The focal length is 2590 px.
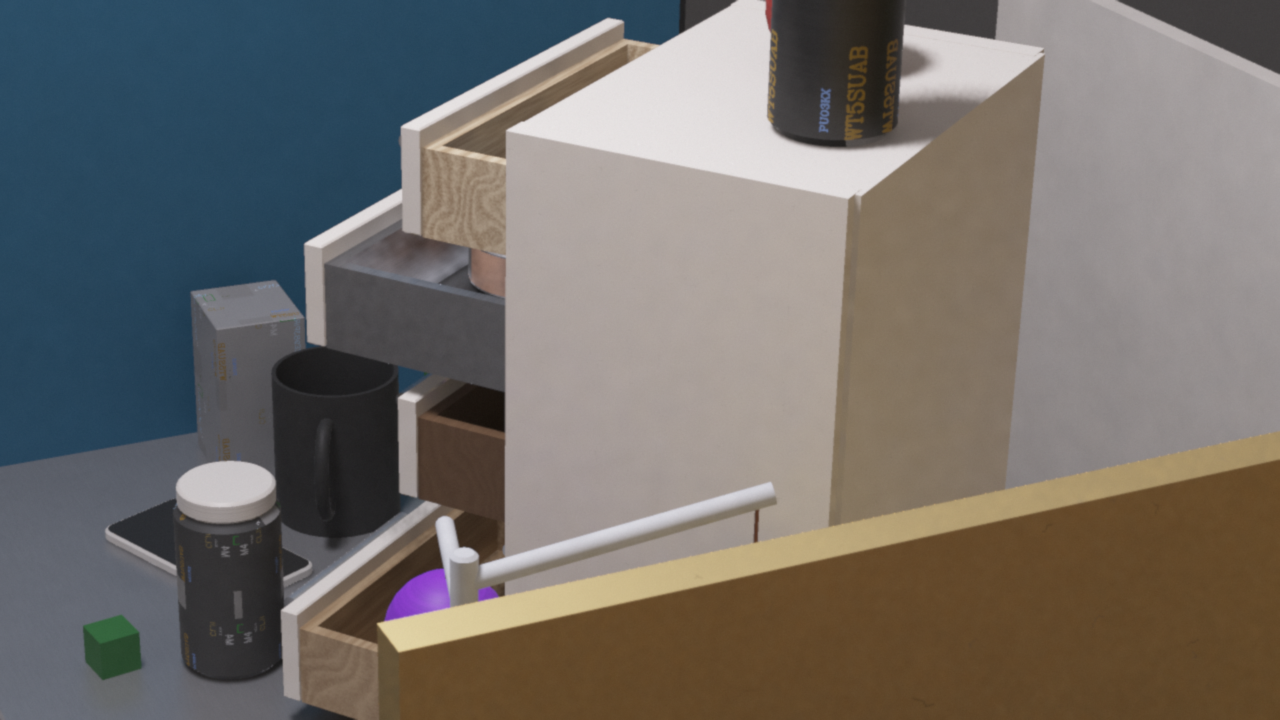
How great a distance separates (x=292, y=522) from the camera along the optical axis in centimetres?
187.7

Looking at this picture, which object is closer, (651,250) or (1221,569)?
(1221,569)

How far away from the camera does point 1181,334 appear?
2066mm

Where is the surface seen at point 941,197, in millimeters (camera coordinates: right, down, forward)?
(164, -89, 1409)

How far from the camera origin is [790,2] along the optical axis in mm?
1338

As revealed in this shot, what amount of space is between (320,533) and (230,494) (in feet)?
0.752

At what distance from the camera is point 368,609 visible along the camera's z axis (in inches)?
65.74

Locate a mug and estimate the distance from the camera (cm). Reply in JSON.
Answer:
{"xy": [335, 442], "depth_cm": 183.8}

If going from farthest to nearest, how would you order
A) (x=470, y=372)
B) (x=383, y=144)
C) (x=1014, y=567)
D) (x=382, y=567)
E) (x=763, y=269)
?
1. (x=383, y=144)
2. (x=382, y=567)
3. (x=470, y=372)
4. (x=763, y=269)
5. (x=1014, y=567)

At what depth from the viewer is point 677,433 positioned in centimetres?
139.1

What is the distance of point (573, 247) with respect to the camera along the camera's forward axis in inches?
54.32

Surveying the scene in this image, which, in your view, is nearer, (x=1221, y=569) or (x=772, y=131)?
(x=1221, y=569)

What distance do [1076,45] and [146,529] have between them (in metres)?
0.855

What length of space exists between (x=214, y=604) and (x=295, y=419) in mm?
215

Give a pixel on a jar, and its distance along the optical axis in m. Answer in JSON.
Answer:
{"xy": [229, 569], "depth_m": 1.649}

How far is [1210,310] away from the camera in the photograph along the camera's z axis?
79.78 inches

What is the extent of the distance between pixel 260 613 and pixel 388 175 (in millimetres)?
460

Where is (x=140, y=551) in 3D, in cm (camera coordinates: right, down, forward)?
(-35.3, 13.6, 183.0)

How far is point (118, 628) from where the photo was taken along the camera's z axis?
1.691 m
